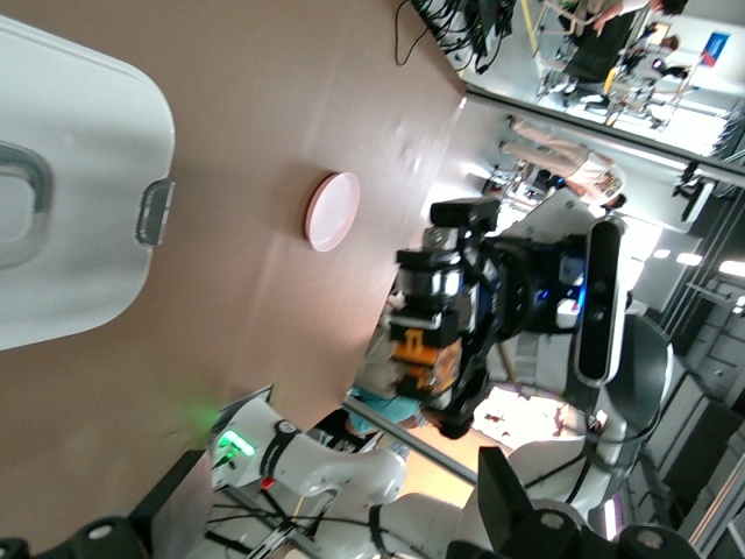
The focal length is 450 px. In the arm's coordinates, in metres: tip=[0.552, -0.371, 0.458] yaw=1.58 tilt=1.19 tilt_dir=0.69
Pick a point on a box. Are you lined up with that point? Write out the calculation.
Box: at (70, 175)
Where the gripper would land if lowered straight down: left of the image
Gap right in the image ≈ 0.076 m
Gap up in the image ≈ -0.050 m
Image right, in the arm's axes = (cos(yaw), sin(yaw)) = (cos(1.58), sin(1.58)) = (-0.009, 1.000)
Image up, in the arm's axes = (-sin(yaw), cos(yaw)) = (-1.000, -0.009)
Move = gap right · image right + gap up · image up = 0.076 · (-0.009, 1.000) + (-0.050) · (-1.000, -0.009) = (0.049, 0.076) m
New position = tip + move = (0.552, -0.371) + (0.049, 0.076) = (0.601, -0.295) m
Length of the move = √(0.049² + 0.076²) = 0.090 m
Lined up (within 0.02 m)? 0.090 ≥ 0.02, so no
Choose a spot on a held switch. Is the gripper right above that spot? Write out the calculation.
Held switch: at (419, 345)
Where the gripper would land if lowered straight down: left of the image
Gap right in the image ≈ 0.095 m
Gap up in the image ≈ -0.074 m
Image right, in the arm's axes = (cos(yaw), sin(yaw)) = (cos(1.58), sin(1.58)) = (-0.009, 1.000)
Image up, in the arm's axes = (-sin(yaw), cos(yaw)) = (-1.000, -0.009)
Move = gap right · image right + gap up · image up = 0.095 · (-0.009, 1.000) + (-0.074) · (-1.000, -0.009) = (0.073, 0.096) m
New position = tip + move = (0.552, -0.371) + (0.073, 0.096) = (0.625, -0.275) m
Length of the move = √(0.073² + 0.096²) = 0.121 m
Lined up (within 0.02 m)? 0.121 ≥ 0.02, so no
